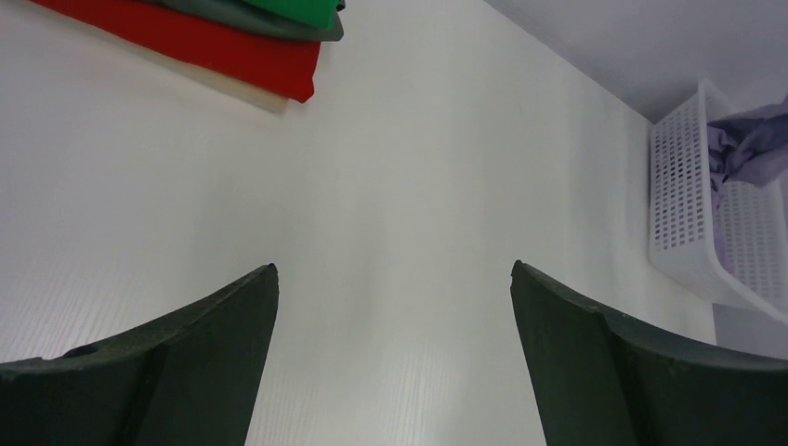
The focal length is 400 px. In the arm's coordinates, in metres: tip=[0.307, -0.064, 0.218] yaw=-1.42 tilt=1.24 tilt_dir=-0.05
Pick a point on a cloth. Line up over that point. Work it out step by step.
Cloth: pixel (269, 62)
Going straight down, the gripper lands at: (265, 315)
Offset right in the picture ~ -0.027 m
Offset up in the picture ~ 0.189 m
Picture right, in the arm's axes = (cos(yaw), sin(yaw)) = (cos(-1.42), sin(-1.42)) = (0.150, -0.989)
Picture up, in the arm's axes = (-sin(yaw), cos(yaw)) = (0.989, 0.150)
Move = offset right * picture right + offset up * picture up = -0.027 * (0.150, -0.989) + 0.189 * (0.989, 0.150) = (0.183, 0.055) m
Goal = tip + move = (0.307, -0.064) + (0.183, 0.055) = (0.490, -0.009) m
Distance to move = sqrt(0.183**2 + 0.055**2) = 0.191 m
Lined up before moving (within 0.02 m)? 0.191 >= 0.02, so no
